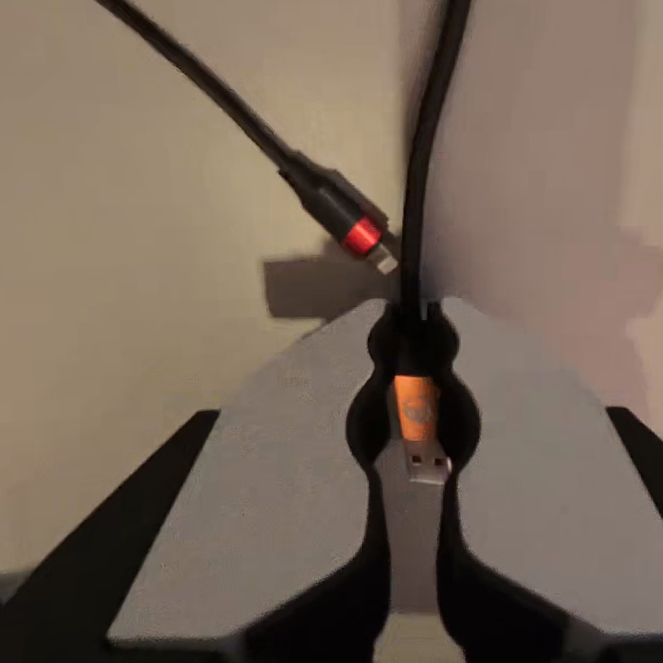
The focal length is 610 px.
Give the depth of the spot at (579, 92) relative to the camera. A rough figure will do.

Roughly 0.13 meters.

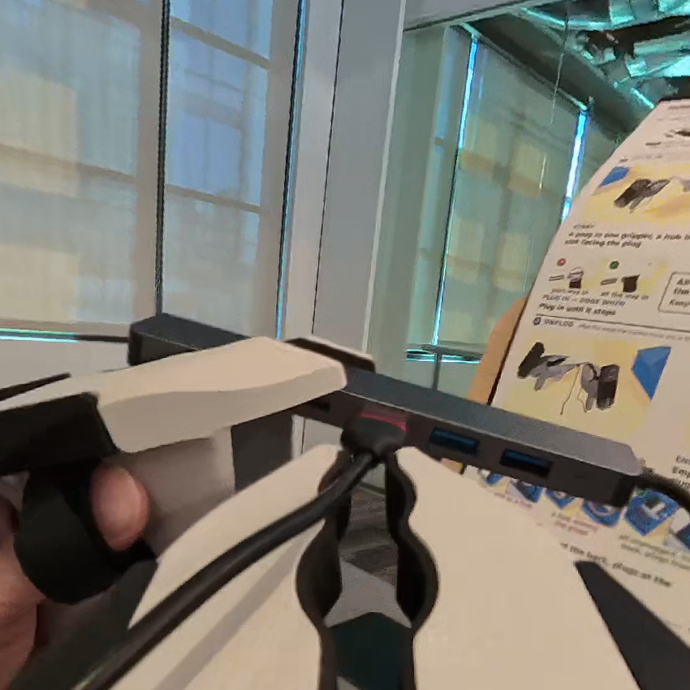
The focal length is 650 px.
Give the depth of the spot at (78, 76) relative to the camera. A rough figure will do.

Roughly 2.98 meters.

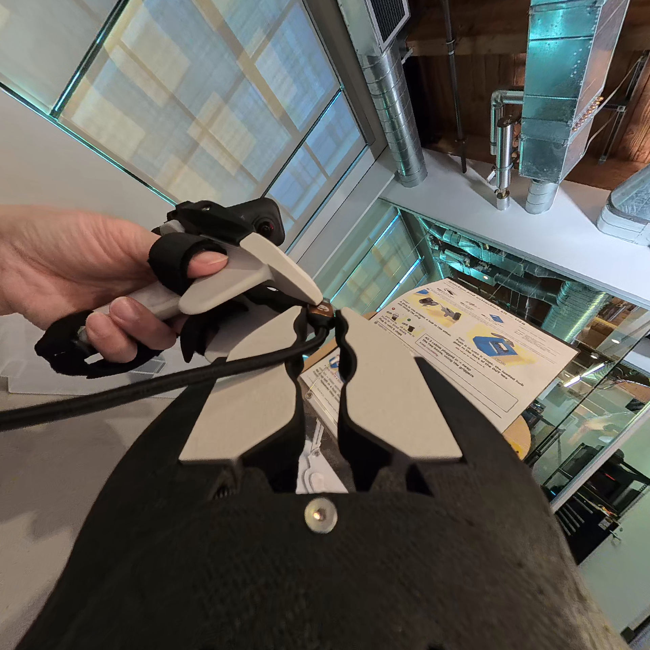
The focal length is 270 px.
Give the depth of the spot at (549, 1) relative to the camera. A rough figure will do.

Roughly 1.29 meters.

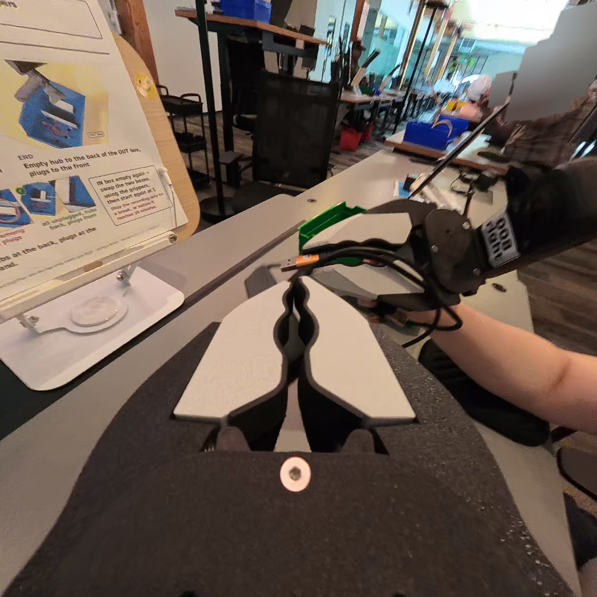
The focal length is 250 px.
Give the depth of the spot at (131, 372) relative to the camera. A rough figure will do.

Roughly 0.34 meters.

